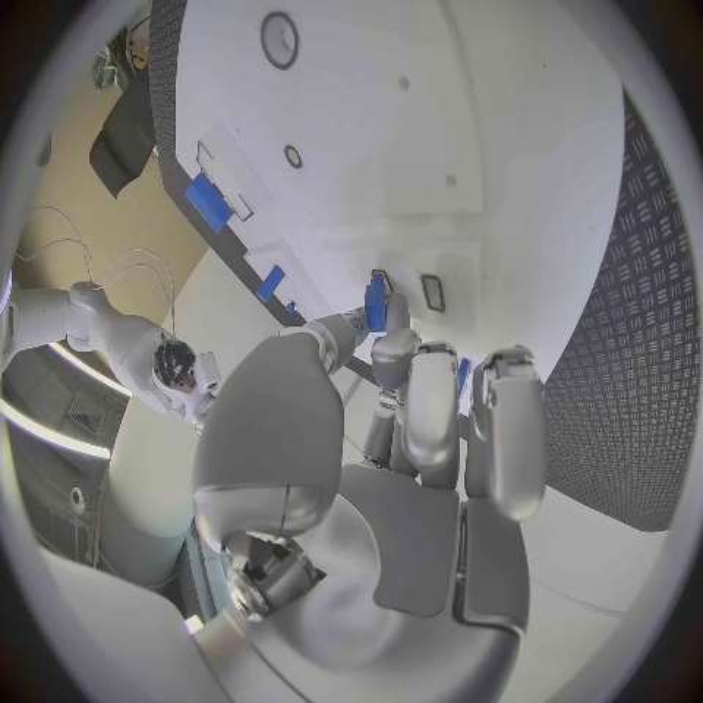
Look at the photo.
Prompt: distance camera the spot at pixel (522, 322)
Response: 0.08 metres

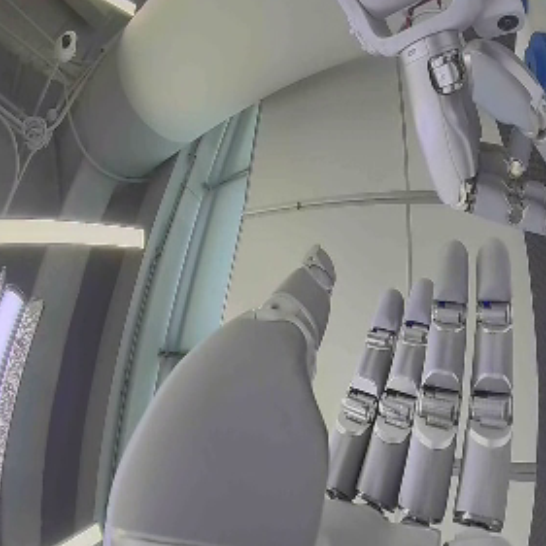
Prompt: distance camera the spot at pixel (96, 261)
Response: 1.70 metres

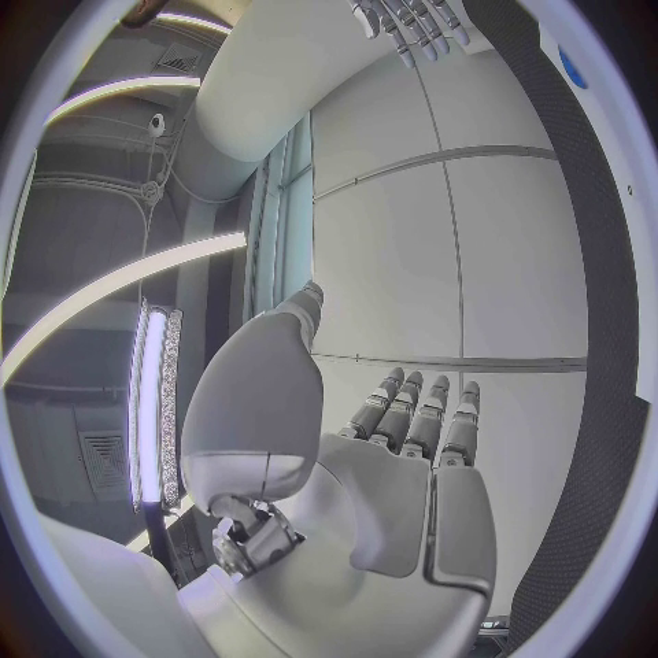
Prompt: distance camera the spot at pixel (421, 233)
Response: 0.75 metres

